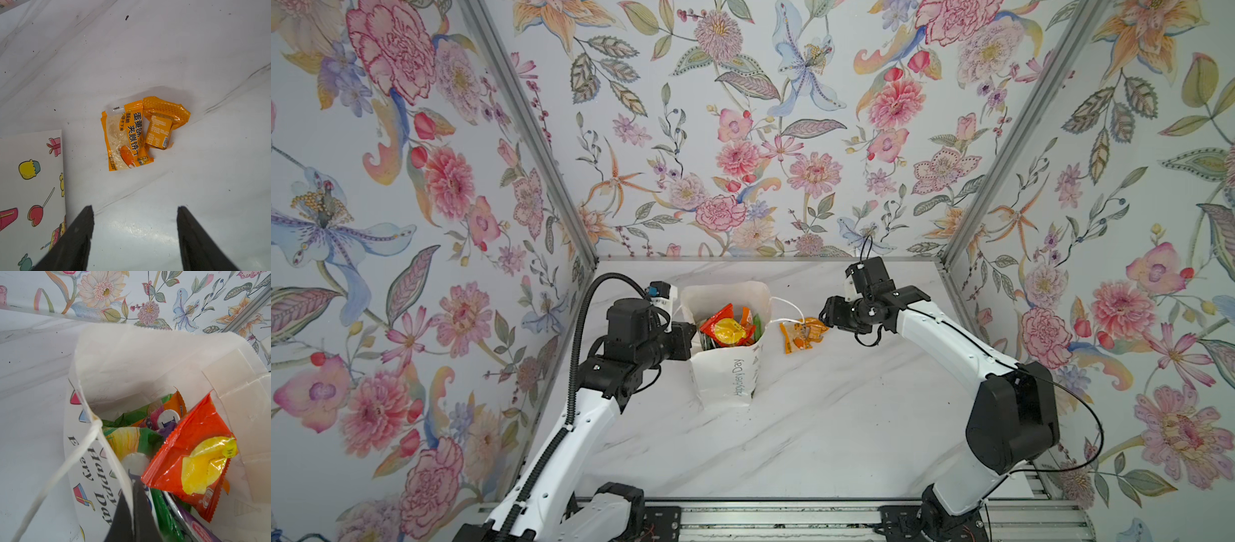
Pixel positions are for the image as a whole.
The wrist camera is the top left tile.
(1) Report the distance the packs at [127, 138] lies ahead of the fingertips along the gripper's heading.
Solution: approx. 13.6 centimetres
